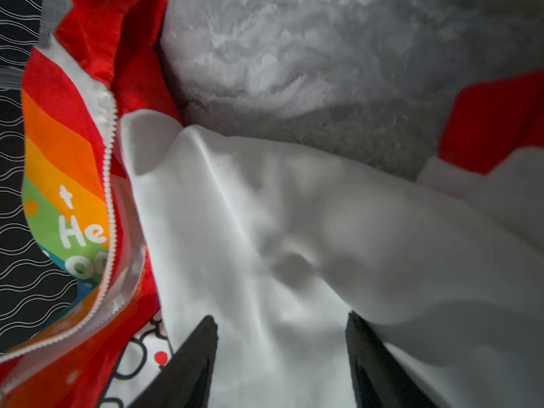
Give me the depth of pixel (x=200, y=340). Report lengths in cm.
8.0 cm

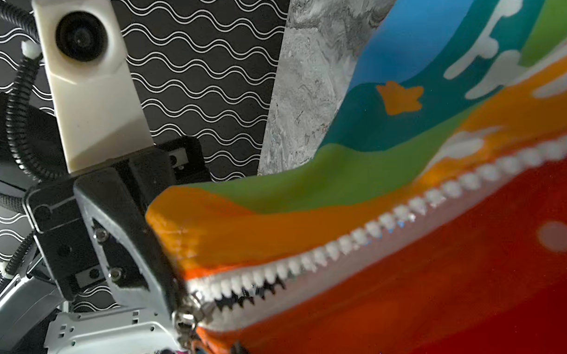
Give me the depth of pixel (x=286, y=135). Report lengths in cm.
53.1 cm

